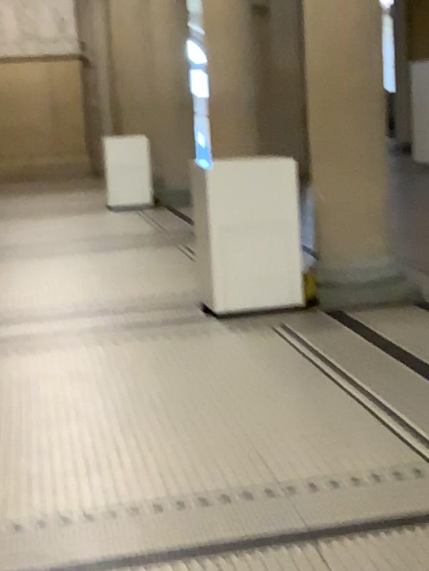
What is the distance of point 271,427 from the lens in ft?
15.0

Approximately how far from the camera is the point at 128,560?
344 centimetres

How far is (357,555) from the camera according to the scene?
10.9ft

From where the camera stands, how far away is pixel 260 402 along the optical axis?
489cm

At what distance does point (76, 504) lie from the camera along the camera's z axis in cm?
397

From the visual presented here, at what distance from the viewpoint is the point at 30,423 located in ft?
15.9
